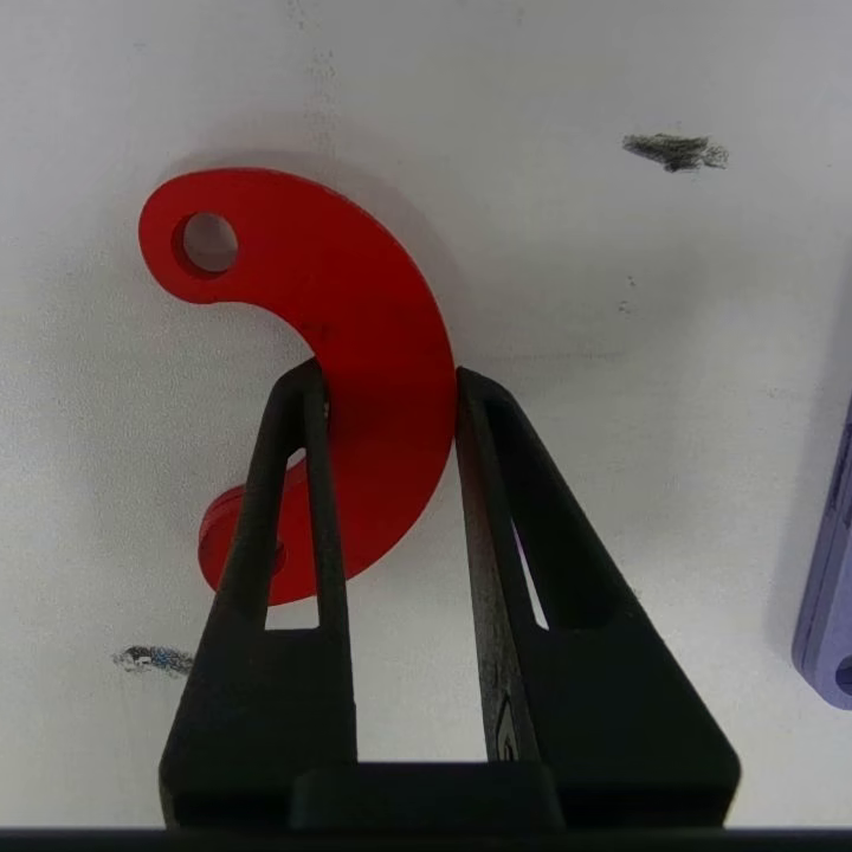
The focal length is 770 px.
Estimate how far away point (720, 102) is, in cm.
11.6
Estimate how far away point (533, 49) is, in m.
0.114
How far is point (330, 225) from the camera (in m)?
0.107
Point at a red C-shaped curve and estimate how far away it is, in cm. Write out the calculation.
Position in the image: (341, 320)
Edges: (219, 169), (430, 497)
Size in the image = √((430 - 219)² + (497 - 169)²) = 390 px
Physical size ≈ 5.8 cm
Depth = focal length × physical size / size in the image = 770 × 5.8 / 390 = 11.5 cm
